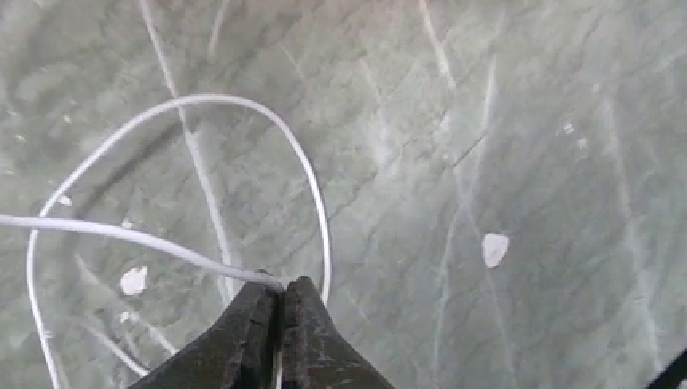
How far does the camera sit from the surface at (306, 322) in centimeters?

10.9

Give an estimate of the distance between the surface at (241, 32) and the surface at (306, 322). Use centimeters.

10.4

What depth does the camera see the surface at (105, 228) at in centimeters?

18.0

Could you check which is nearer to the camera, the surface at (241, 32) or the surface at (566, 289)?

surface at (241, 32)

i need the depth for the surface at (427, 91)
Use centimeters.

20.2

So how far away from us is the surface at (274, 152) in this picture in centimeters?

19.2

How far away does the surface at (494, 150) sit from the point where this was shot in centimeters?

20.9

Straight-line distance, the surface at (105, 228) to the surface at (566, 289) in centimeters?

14.0

